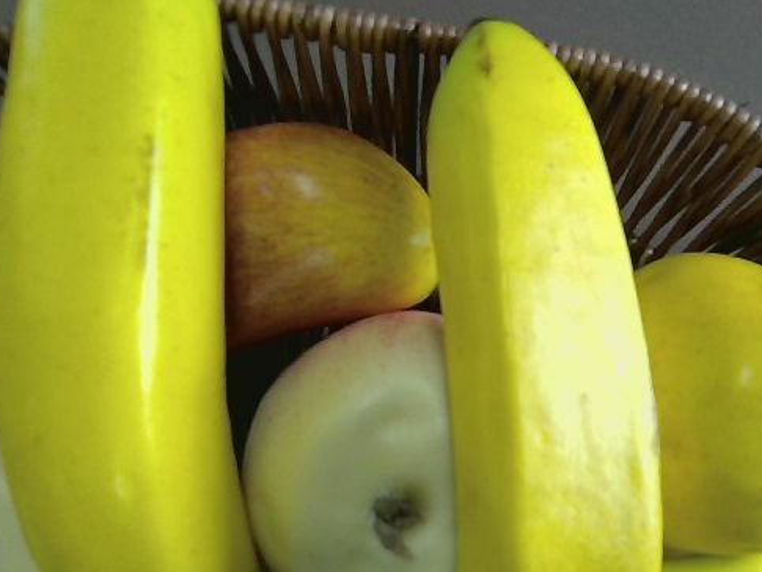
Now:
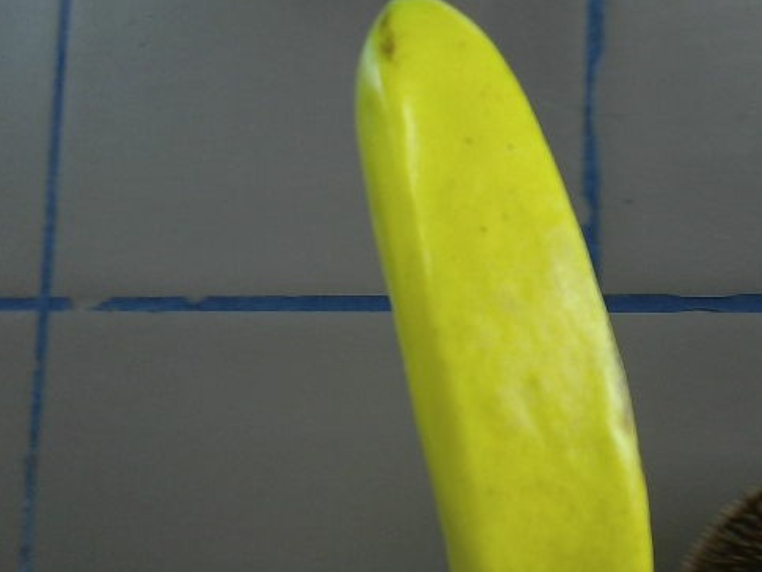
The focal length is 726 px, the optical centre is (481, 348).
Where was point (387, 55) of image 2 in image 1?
moved
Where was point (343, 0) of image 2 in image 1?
out of view
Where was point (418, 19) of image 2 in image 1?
moved
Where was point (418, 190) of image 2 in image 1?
moved
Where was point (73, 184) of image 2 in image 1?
out of view
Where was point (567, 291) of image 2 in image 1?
moved
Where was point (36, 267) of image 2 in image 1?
out of view
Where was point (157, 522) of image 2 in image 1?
out of view
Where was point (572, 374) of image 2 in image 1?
moved
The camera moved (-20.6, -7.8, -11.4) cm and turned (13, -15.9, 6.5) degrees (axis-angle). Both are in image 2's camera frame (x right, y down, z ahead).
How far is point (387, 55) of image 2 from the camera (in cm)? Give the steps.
Same point in image 1: it moved, so can't triangulate
Depth ≈ 13.0 cm
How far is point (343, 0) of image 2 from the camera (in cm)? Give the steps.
Same point in image 1: out of view, so can't triangulate
Depth ≈ 47.4 cm
